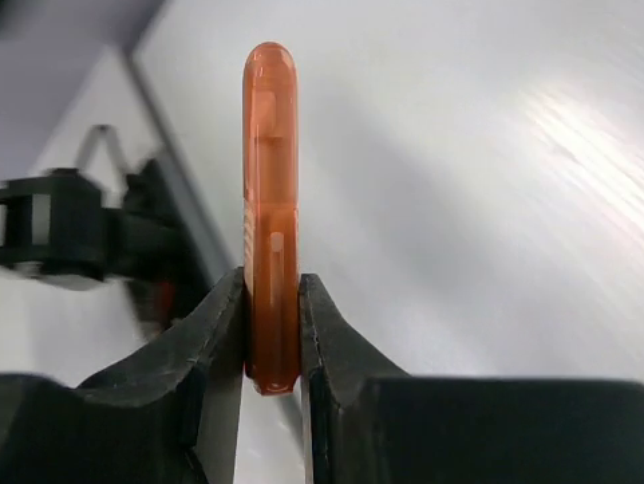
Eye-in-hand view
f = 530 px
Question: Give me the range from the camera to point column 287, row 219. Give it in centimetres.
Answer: 12.3

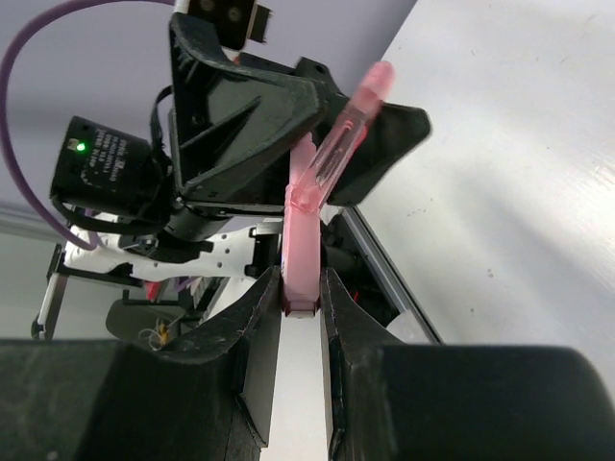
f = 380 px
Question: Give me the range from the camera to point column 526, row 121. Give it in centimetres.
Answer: 36.8

